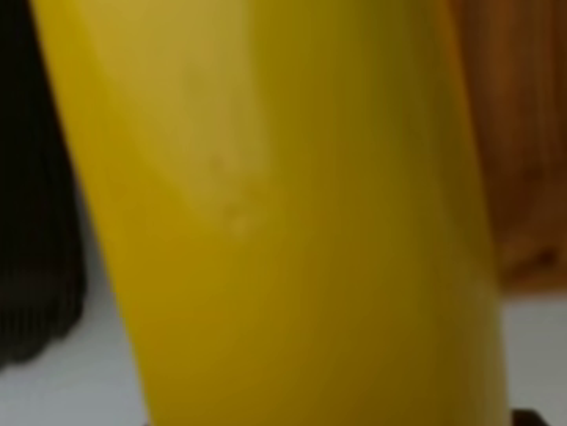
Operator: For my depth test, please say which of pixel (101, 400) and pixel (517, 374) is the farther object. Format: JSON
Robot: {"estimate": "pixel (101, 400)"}
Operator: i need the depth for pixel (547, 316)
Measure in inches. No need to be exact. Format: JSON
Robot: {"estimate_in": 12}
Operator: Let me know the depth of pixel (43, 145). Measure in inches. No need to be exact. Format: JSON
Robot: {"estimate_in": 13}
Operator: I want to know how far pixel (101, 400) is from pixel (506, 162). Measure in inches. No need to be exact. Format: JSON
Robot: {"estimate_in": 7}
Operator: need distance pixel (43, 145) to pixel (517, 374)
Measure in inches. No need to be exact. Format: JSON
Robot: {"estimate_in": 7}
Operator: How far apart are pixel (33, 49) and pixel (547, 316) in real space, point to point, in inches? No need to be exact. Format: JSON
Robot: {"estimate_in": 8}
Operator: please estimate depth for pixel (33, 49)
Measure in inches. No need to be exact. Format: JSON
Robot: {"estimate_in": 13}
